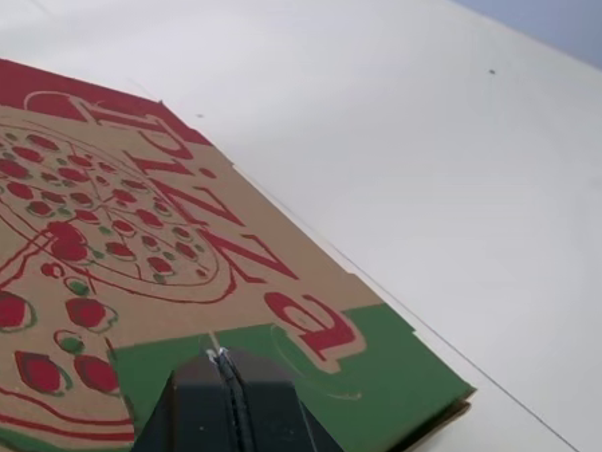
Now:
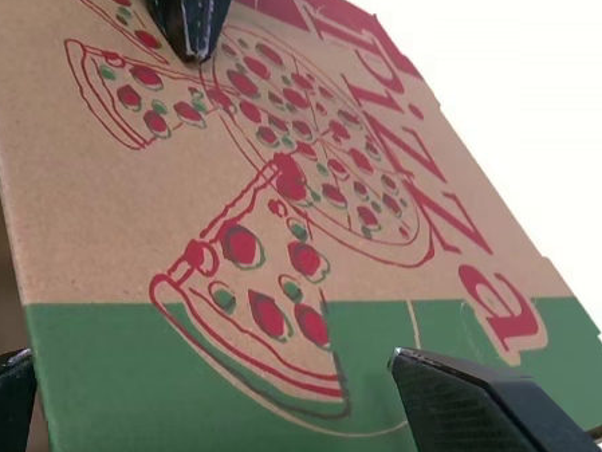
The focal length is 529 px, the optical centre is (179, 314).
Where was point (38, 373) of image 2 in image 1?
out of view
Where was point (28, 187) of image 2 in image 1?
out of view
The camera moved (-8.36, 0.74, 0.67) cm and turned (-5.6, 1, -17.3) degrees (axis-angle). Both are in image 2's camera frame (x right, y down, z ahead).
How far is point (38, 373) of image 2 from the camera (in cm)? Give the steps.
Same point in image 1: out of view, so can't triangulate
Depth by eye ≈ 8.3 cm
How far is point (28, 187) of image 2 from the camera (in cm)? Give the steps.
Same point in image 1: out of view, so can't triangulate
Depth by eye ≈ 9.8 cm
